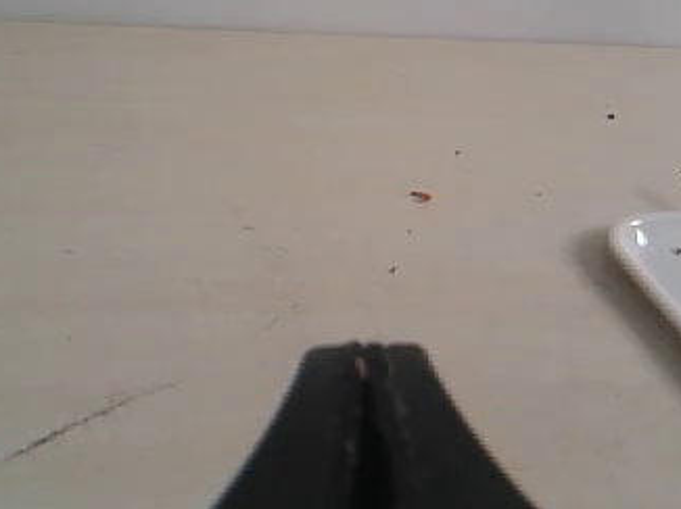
The range offset of the spot at x=214, y=53 beyond the spot at x=669, y=499 is 9.8 in.
Checking the spot at x=667, y=382 against the spot at x=5, y=28, the one with less depth is the spot at x=667, y=382.
Along the camera's viewing axis, the spot at x=456, y=119 is 23.6 in out.
Seen from the camera, the spot at x=385, y=23 lies at a depth of 26.8 in.
Seen from the camera, the spot at x=191, y=470 lies at a depth of 14.4 in.
